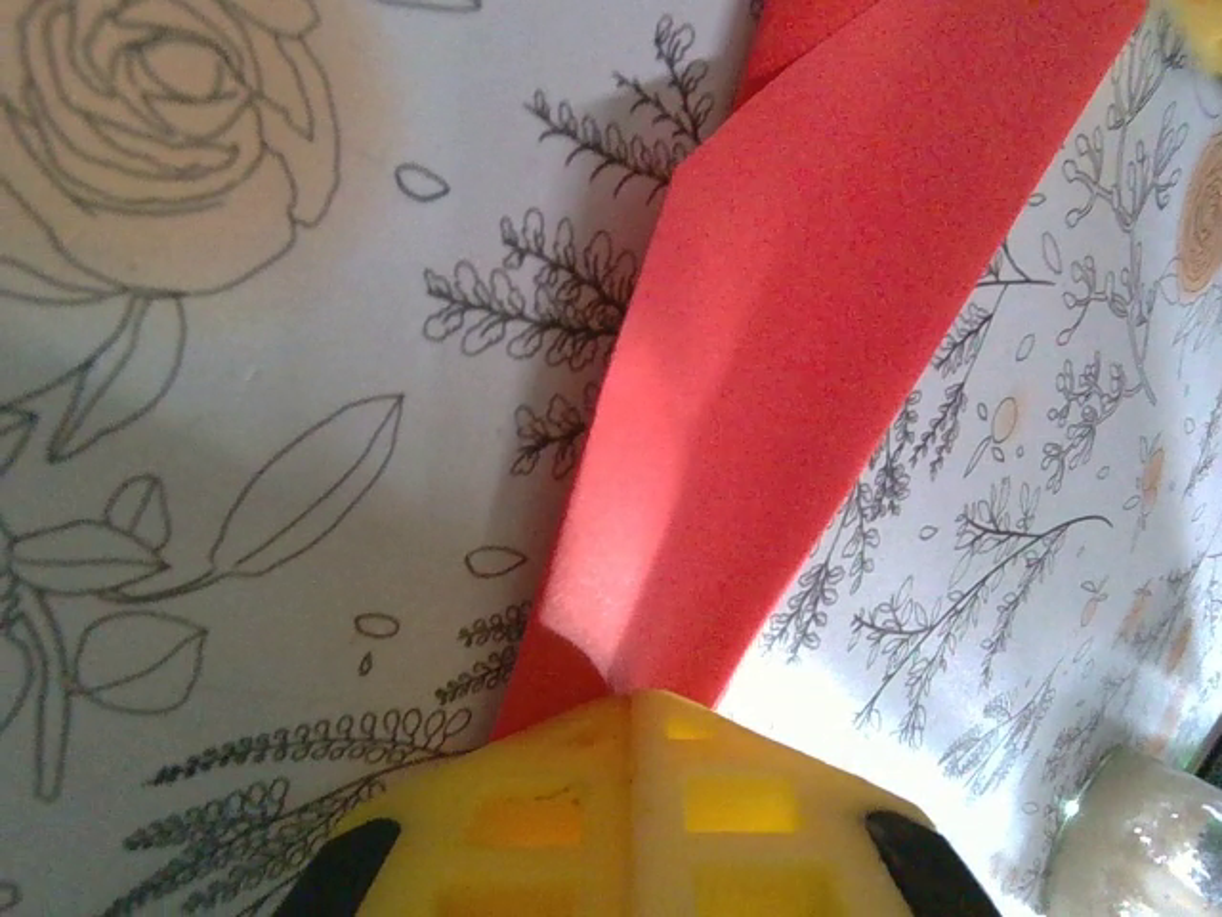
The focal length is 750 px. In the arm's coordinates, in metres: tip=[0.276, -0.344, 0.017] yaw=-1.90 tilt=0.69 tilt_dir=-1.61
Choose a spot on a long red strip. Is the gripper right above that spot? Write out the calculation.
Long red strip: pixel (829, 230)
Where the gripper would land: (622, 725)
Gap right in the picture ~ 0.024 m
Gap up in the picture ~ 0.061 m
Picture right, in the arm's axes = (cos(yaw), sin(yaw)) = (cos(-1.90), sin(-1.90)) = (-0.323, -0.946)
Picture up, in the arm's axes = (-sin(yaw), cos(yaw)) = (0.946, -0.323)
Move = gap right * picture right + gap up * picture up = 0.024 * (-0.323, -0.946) + 0.061 * (0.946, -0.323) = (0.050, -0.042) m
Goal = tip + move = (0.276, -0.344) + (0.050, -0.042) = (0.326, -0.386) m
Length of the move = sqrt(0.050**2 + (-0.042)**2) = 0.065 m
Lined up (within 0.02 m)? 0.065 >= 0.02, so no
